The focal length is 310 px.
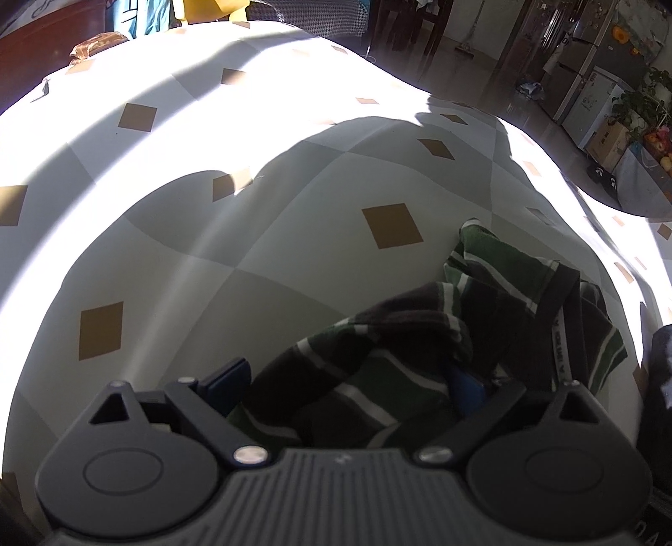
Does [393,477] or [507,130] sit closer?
[393,477]

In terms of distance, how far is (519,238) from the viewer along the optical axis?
277mm

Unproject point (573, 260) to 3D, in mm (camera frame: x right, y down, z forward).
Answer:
(264, -33, 287)

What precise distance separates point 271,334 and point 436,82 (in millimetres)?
2973

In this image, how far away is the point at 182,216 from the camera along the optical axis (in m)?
0.261

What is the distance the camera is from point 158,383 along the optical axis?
165 mm

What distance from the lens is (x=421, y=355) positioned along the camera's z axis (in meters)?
0.122

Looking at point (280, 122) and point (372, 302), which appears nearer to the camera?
point (372, 302)

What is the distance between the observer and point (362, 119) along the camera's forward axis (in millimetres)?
412

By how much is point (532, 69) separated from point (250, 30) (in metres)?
3.913

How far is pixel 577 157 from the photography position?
162.0cm

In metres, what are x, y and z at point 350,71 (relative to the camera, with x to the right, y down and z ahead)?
(0.017, -0.466, 0.550)

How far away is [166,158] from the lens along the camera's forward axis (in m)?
0.282

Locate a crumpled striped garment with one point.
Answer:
[420, 348]

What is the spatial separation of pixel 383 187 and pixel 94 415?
26.7cm

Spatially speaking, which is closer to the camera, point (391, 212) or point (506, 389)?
point (506, 389)

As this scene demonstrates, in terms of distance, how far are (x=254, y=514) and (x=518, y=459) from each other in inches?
2.14

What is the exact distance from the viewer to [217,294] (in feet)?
0.656
